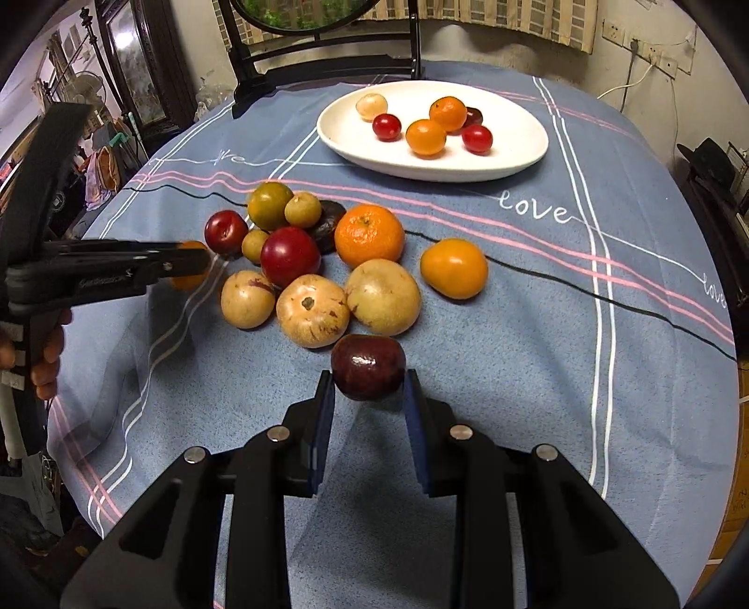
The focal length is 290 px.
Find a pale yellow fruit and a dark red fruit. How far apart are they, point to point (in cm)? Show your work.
Pale yellow fruit: at (383, 297), depth ≈ 15.1 cm
Dark red fruit: at (368, 367), depth ≈ 11.8 cm
Difference in the image plane ≈ 3.1 cm
Depth difference = 15.1 − 11.8 = 3.3 cm
Straight-line distance = √(difference in the image plane² + depth difference²) = √(3.1² + 3.3²) = 4.5 cm
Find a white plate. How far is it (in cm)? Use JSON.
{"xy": [521, 140], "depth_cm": 25.1}
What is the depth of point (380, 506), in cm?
12.4
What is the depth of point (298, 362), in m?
0.173
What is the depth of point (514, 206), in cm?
21.4
